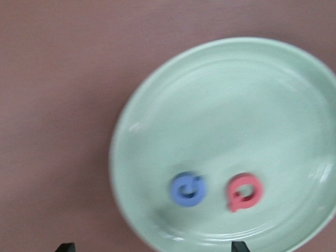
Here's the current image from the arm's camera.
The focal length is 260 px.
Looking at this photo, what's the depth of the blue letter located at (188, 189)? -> I'd estimate 23.3 cm.
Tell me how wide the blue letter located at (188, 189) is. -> Somewhere near 3.1 cm.
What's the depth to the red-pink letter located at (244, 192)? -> The camera is 24.0 cm from the red-pink letter located at (244, 192).
